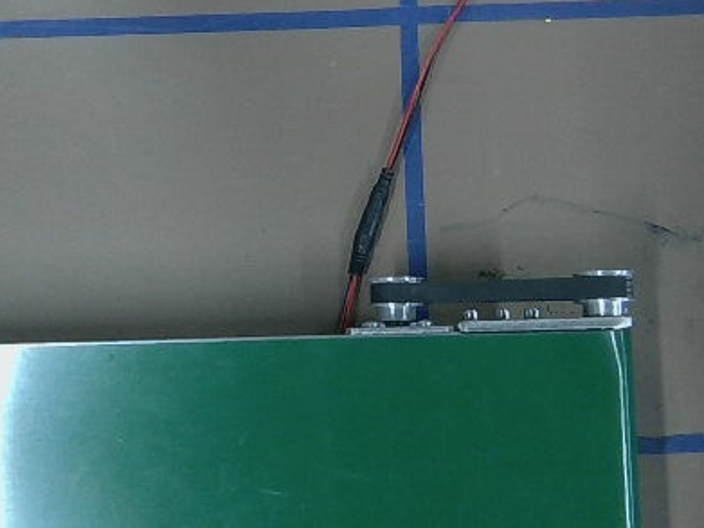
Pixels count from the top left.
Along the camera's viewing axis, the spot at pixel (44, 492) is 0.378m out.
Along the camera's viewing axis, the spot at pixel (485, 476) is 0.375m out.
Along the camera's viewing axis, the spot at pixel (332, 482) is 0.377m out.
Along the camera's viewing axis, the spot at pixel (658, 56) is 0.460m out.
